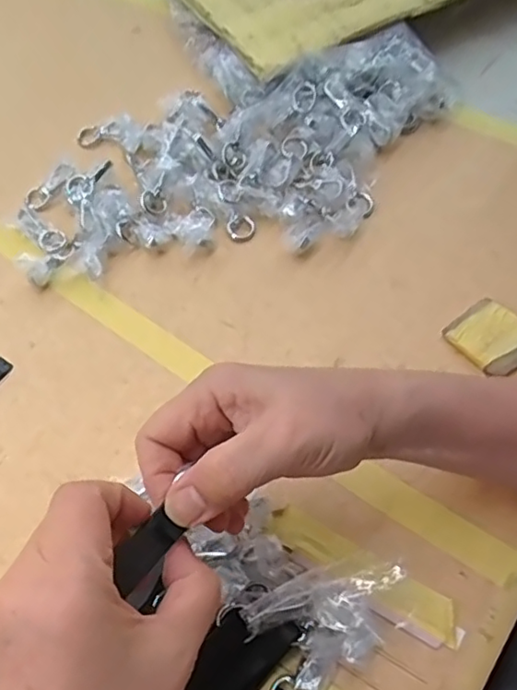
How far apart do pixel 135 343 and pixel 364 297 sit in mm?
173

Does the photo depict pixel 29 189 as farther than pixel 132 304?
Yes

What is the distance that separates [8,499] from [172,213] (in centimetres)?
25.7

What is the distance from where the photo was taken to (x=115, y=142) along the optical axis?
536 mm

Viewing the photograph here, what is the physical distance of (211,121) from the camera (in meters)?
0.54

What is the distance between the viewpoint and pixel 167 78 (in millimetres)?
601

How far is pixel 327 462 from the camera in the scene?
255 millimetres

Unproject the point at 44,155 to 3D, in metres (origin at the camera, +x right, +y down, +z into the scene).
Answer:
(-0.188, -0.163, 0.534)

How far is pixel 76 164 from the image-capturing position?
0.54 m

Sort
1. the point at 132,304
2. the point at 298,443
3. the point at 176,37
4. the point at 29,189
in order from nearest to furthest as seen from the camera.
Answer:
the point at 298,443, the point at 132,304, the point at 29,189, the point at 176,37

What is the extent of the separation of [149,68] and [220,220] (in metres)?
0.22

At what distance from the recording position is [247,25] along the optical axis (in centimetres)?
57.6

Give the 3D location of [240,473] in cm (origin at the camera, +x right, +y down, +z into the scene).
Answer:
(-0.8, 5.3, 23.9)

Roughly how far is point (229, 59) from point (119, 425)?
0.35 m

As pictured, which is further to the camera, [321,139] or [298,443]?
[321,139]

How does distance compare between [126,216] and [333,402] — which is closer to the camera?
[333,402]

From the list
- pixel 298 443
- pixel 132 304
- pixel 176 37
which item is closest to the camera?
pixel 298 443

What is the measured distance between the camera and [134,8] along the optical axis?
2.094 ft

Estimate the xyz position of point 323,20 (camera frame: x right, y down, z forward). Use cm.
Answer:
(5.3, -27.5, 56.4)

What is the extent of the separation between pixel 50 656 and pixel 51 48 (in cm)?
61.3

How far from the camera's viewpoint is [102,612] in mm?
194

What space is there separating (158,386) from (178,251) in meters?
0.12

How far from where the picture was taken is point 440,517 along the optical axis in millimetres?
361
